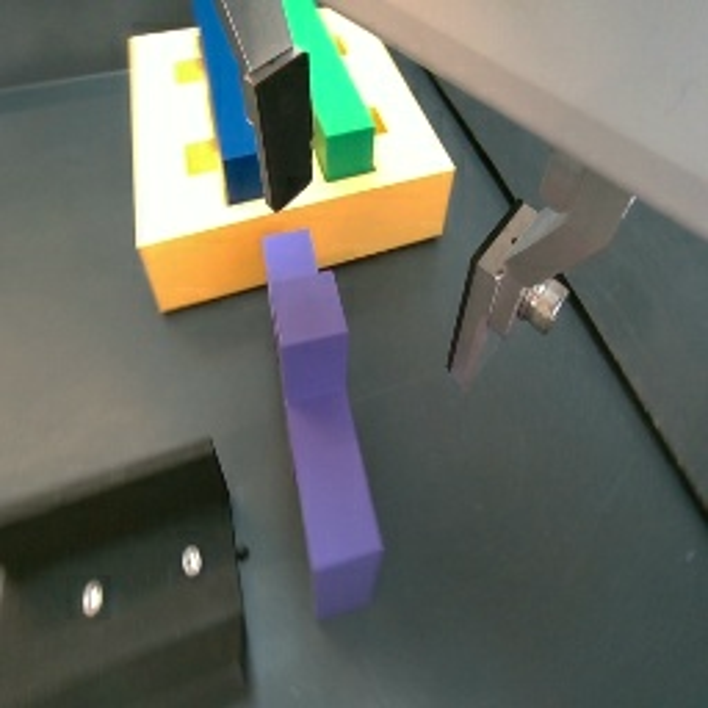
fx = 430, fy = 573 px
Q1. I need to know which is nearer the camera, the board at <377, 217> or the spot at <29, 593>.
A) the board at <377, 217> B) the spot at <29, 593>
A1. B

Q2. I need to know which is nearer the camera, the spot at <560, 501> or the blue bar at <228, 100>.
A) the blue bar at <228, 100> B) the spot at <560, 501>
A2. B

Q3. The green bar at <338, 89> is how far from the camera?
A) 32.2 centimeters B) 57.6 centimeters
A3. A

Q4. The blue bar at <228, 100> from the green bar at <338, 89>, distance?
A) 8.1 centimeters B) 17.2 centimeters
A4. A

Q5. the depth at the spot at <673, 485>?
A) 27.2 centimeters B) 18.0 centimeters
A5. A

